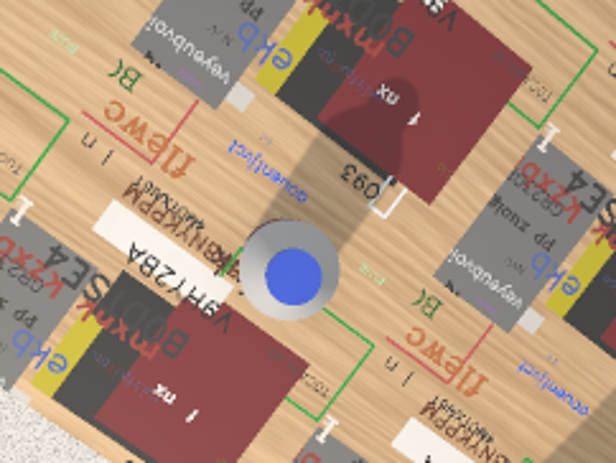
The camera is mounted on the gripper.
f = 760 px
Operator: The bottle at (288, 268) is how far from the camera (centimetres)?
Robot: The distance between the lens and the bottle at (288, 268) is 40.1 centimetres.
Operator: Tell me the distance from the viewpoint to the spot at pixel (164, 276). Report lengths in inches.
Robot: The estimated depth of the spot at pixel (164, 276) from the camera is 21.4 inches.
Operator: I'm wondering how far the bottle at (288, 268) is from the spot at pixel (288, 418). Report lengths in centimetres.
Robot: The 3D distance between the spot at pixel (288, 418) and the bottle at (288, 268) comes to 19.4 centimetres.
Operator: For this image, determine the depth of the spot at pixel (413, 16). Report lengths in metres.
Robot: From the viewpoint of this photo, the spot at pixel (413, 16) is 0.552 metres away.
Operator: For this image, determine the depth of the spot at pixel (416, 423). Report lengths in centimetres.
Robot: Looking through the camera, the spot at pixel (416, 423) is about 56.0 centimetres away.
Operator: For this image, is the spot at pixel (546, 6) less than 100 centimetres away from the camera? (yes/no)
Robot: yes
